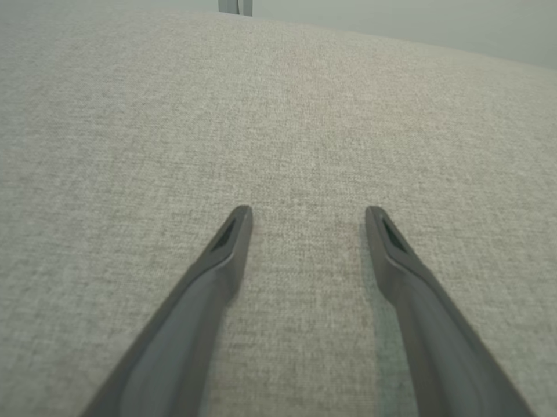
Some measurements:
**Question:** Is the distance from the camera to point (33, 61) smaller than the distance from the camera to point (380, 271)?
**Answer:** no

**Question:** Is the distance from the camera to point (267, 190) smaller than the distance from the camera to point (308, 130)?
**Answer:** yes

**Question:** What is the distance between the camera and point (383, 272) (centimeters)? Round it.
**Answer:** 8 cm

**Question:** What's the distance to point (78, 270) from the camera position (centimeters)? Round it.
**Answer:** 9 cm

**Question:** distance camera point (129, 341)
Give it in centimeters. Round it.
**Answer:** 8 cm

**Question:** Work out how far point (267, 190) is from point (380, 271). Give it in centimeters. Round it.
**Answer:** 5 cm

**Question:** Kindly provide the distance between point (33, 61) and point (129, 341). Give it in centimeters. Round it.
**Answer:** 18 cm

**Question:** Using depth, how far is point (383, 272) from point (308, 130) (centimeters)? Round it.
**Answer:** 8 cm

